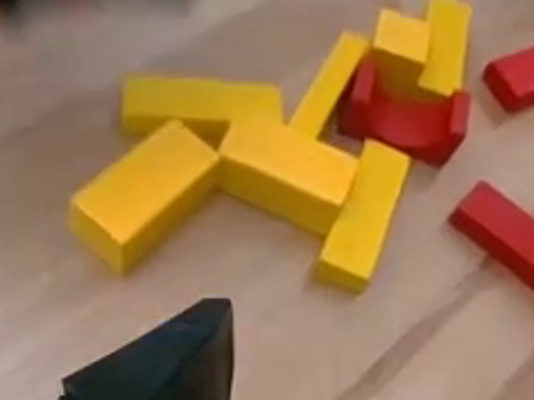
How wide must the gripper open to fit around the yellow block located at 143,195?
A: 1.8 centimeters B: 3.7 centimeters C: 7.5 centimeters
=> B
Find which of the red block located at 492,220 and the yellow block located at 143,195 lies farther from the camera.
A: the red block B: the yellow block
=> A
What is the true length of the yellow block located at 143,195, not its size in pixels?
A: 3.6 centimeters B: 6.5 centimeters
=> B
